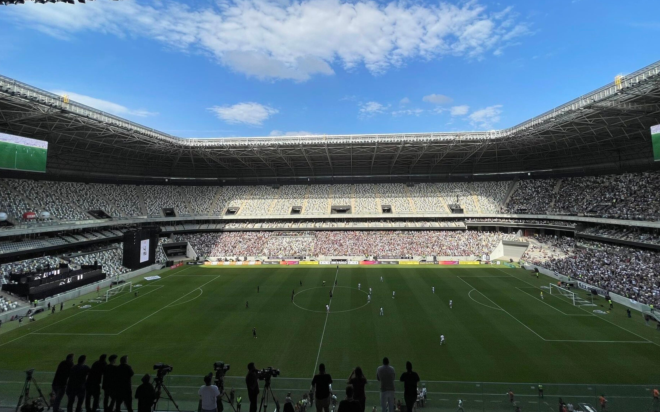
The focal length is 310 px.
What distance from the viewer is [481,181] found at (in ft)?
199

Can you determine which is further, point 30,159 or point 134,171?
point 134,171

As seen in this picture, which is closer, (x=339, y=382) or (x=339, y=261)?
(x=339, y=382)

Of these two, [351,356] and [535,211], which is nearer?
[351,356]

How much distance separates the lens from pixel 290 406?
647 cm

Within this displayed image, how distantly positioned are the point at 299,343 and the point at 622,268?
32369 mm

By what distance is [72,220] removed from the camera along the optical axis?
39.3 metres

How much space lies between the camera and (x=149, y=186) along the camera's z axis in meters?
58.7

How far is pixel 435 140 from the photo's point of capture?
45.6 m

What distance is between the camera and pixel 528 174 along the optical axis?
5594cm

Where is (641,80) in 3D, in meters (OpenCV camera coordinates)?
(24.15, -9.71, 23.50)

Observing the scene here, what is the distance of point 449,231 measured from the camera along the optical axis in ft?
176

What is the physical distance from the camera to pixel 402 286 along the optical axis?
33378 millimetres

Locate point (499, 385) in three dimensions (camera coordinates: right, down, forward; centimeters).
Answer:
(477, 506, 875)

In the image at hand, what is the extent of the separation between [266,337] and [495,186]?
173ft

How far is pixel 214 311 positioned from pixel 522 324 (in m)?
24.1

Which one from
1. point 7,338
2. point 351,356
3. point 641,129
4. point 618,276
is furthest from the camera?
point 641,129

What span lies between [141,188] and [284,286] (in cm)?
3837

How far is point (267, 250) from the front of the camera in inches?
2046

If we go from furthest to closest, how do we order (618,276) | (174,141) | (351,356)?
(174,141)
(618,276)
(351,356)

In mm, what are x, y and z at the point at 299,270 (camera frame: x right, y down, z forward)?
(-4099, 8806, 42908)

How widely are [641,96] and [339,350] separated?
1264 inches

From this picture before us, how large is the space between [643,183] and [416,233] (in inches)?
1162
